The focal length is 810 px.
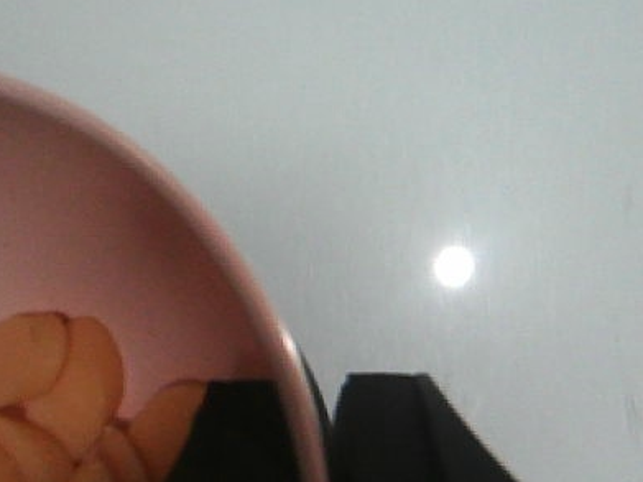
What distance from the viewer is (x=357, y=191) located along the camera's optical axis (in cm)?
37.4

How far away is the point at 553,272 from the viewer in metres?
0.348

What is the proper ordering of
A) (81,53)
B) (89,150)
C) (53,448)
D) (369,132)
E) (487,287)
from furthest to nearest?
(81,53)
(369,132)
(487,287)
(53,448)
(89,150)

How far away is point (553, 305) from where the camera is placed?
1.116 ft

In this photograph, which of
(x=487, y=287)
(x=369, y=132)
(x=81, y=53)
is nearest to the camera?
(x=487, y=287)

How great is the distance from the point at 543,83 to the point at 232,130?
153 mm

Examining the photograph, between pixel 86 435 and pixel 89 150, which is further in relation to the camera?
pixel 86 435

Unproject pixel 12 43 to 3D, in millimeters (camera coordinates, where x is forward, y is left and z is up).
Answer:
(434, 168, 107)

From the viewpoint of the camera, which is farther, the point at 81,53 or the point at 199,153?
the point at 81,53

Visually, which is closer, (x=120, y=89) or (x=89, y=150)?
(x=89, y=150)

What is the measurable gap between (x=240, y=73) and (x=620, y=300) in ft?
0.693

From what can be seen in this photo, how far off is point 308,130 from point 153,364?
25.6 centimetres

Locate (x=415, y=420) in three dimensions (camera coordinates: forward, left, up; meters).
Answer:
(0.100, -0.011, -0.022)

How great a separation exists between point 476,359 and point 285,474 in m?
0.251

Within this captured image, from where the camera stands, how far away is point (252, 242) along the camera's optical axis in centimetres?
36.4

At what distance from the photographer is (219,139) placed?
0.393m

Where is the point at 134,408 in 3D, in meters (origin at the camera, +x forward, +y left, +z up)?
(0.152, 0.035, -0.031)

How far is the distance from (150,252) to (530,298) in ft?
0.770

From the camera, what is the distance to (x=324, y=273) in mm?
355

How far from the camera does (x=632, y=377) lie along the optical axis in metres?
0.323

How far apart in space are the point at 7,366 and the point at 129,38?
0.311 m

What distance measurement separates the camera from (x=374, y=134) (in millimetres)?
389

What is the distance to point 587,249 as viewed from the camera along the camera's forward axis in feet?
1.153
